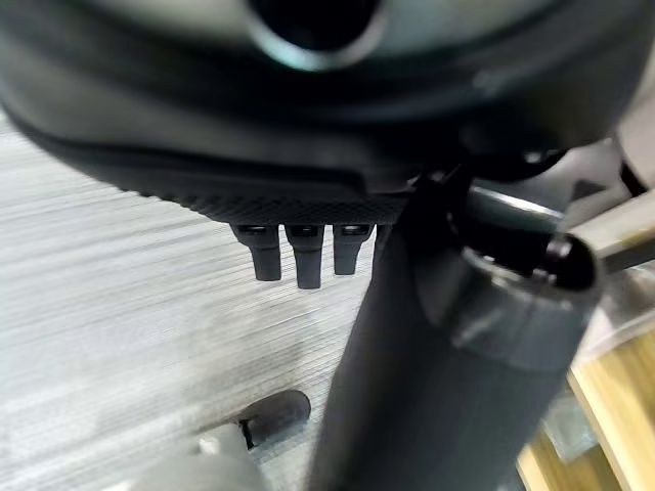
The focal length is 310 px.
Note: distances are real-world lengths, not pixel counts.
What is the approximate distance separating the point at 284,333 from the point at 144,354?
0.724ft

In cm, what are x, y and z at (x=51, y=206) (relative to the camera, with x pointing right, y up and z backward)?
(-47.8, 8.4, -50.8)

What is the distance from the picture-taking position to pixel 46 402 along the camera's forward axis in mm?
454

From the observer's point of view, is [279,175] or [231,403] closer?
[279,175]

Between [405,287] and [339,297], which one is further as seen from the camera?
[339,297]

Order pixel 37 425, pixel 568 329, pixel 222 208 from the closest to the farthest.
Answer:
pixel 568 329 → pixel 222 208 → pixel 37 425

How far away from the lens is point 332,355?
56.1 cm

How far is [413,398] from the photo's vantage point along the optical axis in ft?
0.211

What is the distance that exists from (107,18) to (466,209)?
0.059 metres

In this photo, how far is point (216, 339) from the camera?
1.721 feet

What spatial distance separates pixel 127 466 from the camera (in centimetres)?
46.3

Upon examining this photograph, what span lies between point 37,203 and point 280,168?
26.18 inches

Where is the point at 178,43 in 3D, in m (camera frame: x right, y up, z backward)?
(-0.021, 0.027, -0.040)

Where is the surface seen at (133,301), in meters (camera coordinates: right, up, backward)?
(-0.342, -0.073, -0.509)

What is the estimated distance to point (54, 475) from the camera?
43.9 centimetres

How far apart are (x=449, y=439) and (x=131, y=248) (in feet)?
1.958

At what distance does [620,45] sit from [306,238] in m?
0.092

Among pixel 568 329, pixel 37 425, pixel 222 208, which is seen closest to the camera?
pixel 568 329

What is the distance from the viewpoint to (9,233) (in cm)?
48.6

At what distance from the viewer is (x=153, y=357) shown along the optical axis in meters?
0.500

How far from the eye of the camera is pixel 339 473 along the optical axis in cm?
8.4

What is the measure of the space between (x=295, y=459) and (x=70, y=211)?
559 mm

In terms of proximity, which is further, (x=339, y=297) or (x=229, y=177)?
(x=339, y=297)
